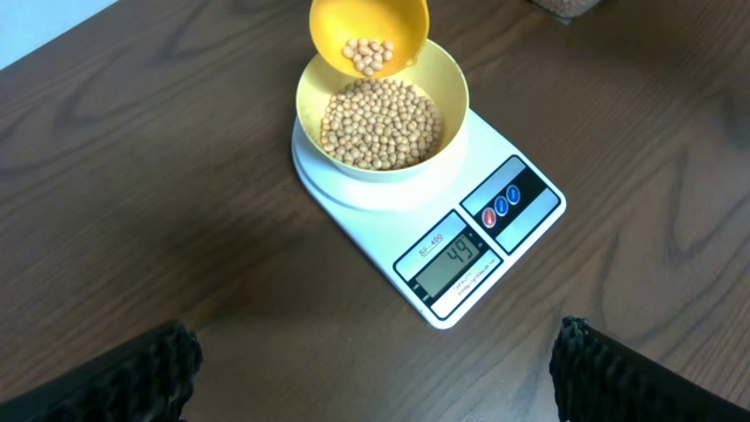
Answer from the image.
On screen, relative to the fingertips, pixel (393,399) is lower.
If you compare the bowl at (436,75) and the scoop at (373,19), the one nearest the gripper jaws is the scoop.
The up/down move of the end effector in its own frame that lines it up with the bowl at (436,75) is 38 mm up.
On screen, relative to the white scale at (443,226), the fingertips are lower.
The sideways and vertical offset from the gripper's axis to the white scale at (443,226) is 51 mm to the right and 67 mm down.
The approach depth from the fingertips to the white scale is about 187 mm.
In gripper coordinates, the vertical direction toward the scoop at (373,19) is up.
